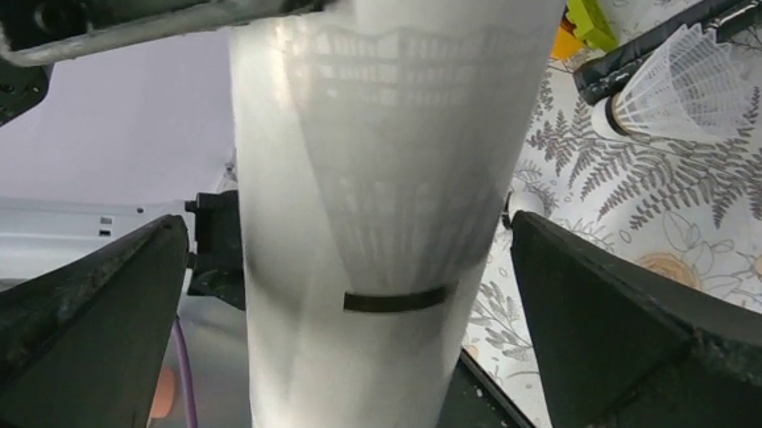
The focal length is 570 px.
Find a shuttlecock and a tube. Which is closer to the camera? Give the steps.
Shuttlecock: pixel (680, 100), depth ≈ 28.2 cm
Tube: pixel (385, 84), depth ≈ 8.8 cm
Compare the depths: 8.8 < 28.2
Answer: tube
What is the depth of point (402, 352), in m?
0.122
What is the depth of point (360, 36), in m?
0.084
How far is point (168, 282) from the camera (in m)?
0.134
